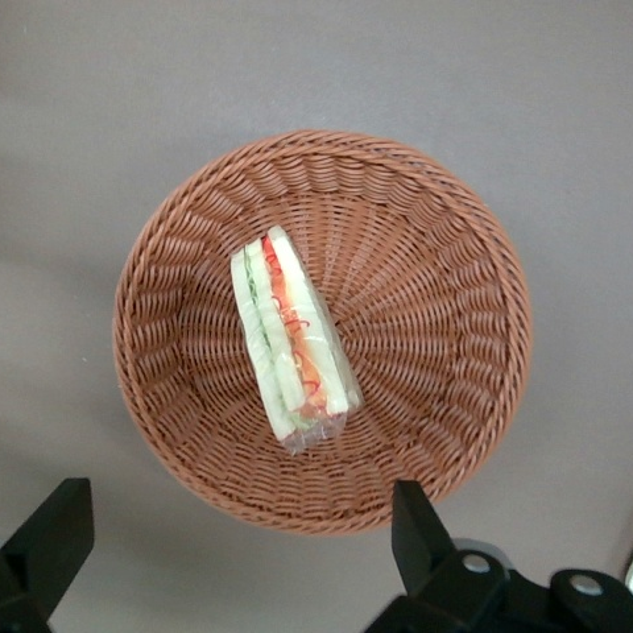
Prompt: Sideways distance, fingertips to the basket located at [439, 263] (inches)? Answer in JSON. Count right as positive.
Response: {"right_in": 5.1}

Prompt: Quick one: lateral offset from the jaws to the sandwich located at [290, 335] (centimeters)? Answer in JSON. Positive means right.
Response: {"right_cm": 1.7}

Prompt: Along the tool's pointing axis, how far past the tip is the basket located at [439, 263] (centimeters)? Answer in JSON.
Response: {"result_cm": 23.4}

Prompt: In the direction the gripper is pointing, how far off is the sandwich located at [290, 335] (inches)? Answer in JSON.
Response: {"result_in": 6.0}

